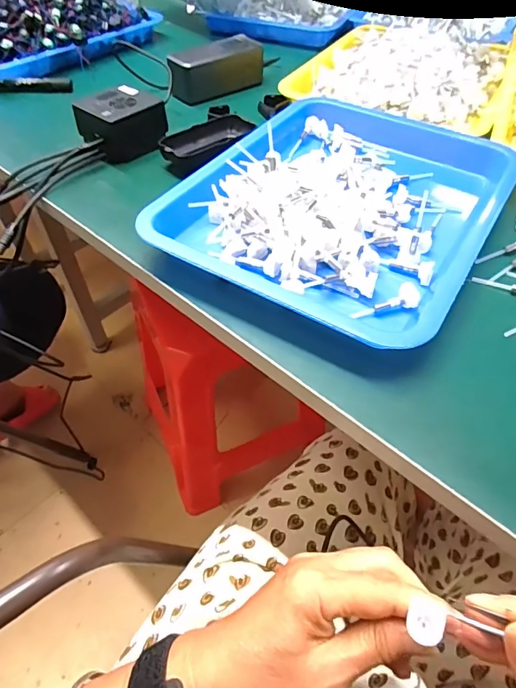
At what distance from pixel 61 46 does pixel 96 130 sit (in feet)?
0.95

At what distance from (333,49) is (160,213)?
0.46 metres

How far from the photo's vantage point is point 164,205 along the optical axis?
395 millimetres

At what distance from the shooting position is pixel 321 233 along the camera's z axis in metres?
0.38

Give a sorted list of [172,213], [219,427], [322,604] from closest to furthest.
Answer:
[322,604], [172,213], [219,427]

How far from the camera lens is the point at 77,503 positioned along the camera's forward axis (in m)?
1.01

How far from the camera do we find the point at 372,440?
0.936 feet

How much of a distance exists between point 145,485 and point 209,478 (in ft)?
0.73

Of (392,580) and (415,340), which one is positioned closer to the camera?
(392,580)

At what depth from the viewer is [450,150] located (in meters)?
0.49

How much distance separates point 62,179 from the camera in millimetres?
480

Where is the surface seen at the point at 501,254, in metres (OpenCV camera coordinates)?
(0.218, -0.081, 0.402)

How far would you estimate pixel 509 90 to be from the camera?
0.54m

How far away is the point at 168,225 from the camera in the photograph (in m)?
0.40

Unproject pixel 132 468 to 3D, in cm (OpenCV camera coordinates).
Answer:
(-29.7, 29.5, 106.2)

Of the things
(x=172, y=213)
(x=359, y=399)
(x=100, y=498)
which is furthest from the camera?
(x=100, y=498)

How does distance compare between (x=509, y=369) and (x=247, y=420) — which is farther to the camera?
(x=247, y=420)

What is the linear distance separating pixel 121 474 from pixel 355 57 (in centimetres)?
94.5

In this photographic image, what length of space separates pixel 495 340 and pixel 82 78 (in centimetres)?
69.3

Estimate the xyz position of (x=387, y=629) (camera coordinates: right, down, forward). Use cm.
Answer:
(6.5, 14.5, 22.7)

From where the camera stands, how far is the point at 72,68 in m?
0.68

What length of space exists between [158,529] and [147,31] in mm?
973

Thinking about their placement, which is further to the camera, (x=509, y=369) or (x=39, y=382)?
(x=39, y=382)
